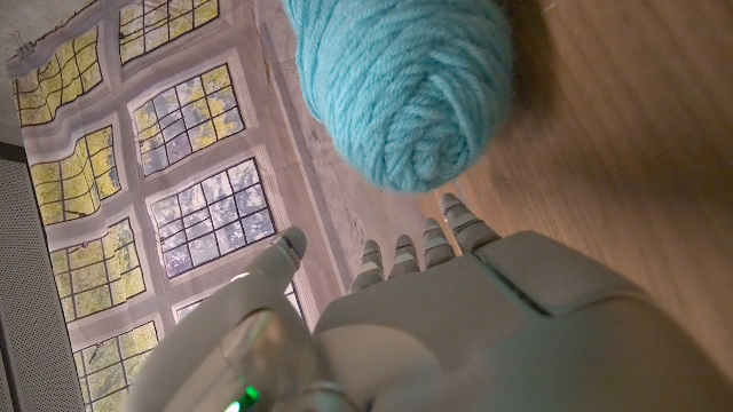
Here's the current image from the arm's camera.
pixel <178, 128>-the yarn at pixel <400, 85> closer to camera = yarn at pixel <400, 85>
pixel <578, 219> camera distance (centimetres) = 13.8
farther object (pixel <242, 142> | pixel <537, 86>) = pixel <242, 142>
pixel <247, 117> range from camera (centimetres) = 58.0
